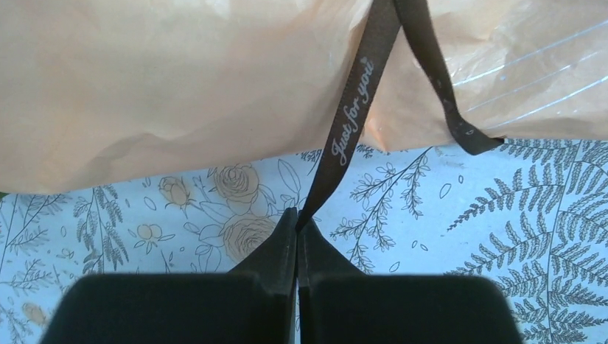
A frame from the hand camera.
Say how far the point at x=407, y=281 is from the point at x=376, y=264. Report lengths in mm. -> 153
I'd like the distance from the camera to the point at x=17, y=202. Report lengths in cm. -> 20.7
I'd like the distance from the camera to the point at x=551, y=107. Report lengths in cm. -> 10.4
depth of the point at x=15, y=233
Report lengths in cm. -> 21.7
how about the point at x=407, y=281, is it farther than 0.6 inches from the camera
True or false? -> true
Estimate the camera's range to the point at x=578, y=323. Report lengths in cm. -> 16.9
